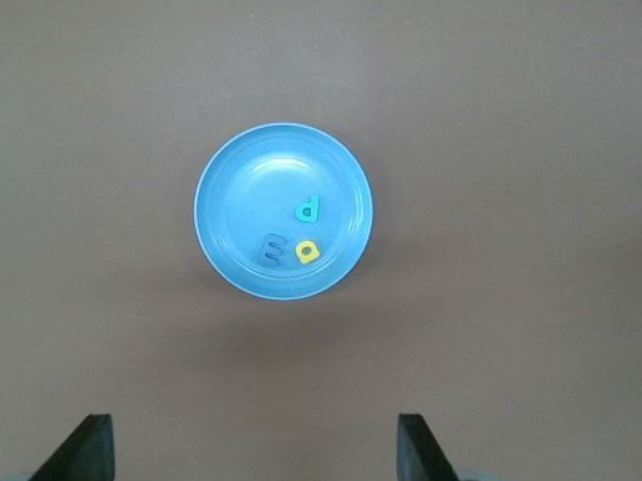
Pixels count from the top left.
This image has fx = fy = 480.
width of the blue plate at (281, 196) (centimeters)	19.8
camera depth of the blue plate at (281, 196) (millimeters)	552
